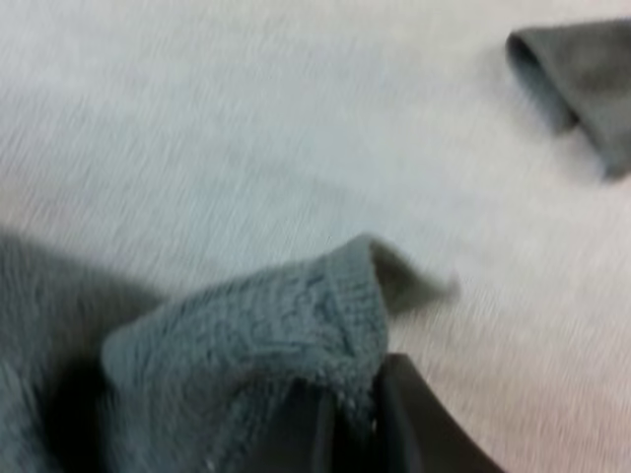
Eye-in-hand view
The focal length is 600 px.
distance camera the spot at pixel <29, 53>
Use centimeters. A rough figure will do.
49 cm from the camera.
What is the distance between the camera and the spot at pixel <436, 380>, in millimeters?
Depth: 384 mm.
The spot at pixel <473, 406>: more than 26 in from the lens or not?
No.
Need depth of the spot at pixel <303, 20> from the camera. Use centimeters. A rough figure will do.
Around 50 cm.
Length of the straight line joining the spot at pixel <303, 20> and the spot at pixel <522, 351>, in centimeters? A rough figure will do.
About 31 cm apart.
